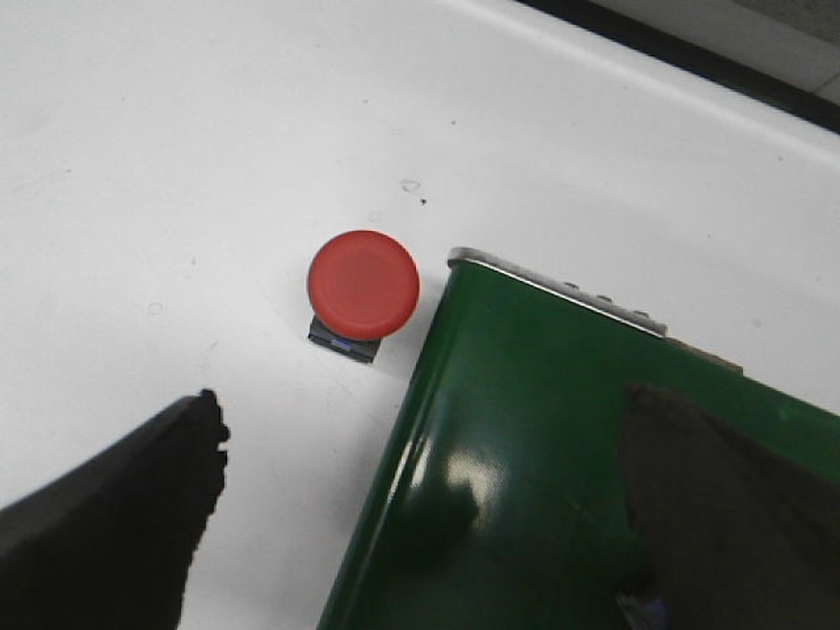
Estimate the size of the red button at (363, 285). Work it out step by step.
Real span ≈ 3.8 cm
Opposite edges: (307, 285), (419, 285)
Span in pixels = 419 - 307 = 112 px
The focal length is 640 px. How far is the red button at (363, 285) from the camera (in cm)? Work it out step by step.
Distance = focal length × real span / span in pixels = 640 × 3.8 / 112 = 21.7 cm
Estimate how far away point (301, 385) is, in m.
0.28
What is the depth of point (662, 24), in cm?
33.1
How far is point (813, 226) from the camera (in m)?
0.33
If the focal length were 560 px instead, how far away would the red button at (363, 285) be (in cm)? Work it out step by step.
Distance = focal length × real span / span in pixels = 560 × 3.8 / 112 = 19.0 cm
